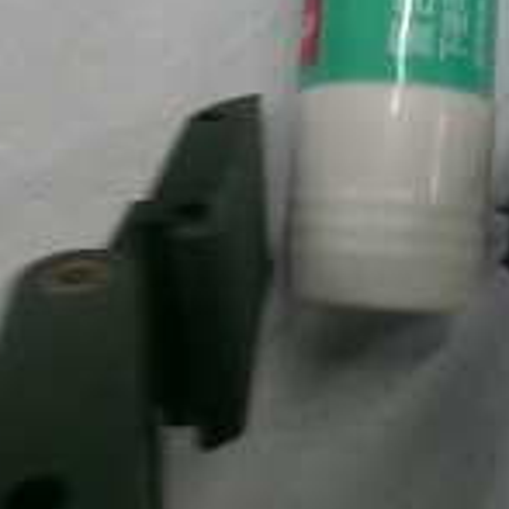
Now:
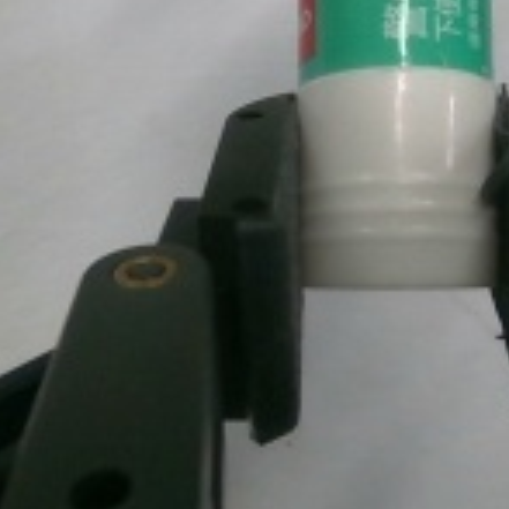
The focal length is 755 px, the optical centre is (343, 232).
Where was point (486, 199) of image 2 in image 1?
moved
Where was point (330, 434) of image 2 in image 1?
out of view
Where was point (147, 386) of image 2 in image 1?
on the gripper
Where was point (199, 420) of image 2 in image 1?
on the gripper
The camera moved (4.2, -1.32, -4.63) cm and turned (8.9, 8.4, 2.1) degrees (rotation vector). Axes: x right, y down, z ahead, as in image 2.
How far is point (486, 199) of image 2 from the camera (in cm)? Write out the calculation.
Same point in image 1: it moved, so can't triangulate
Estimated depth ≈ 9.6 cm
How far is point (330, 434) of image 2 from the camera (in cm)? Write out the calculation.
Same point in image 1: out of view, so can't triangulate
Estimated depth ≈ 16.3 cm
